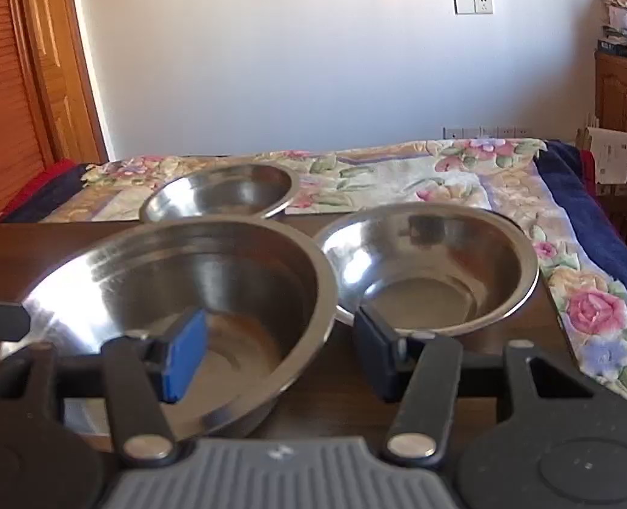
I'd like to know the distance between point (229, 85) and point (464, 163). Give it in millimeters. 1237
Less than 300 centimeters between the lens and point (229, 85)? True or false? true
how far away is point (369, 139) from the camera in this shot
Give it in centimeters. 192.1
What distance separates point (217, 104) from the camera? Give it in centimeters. 195.4
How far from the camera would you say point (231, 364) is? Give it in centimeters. 22.9
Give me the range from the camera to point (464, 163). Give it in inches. 42.9
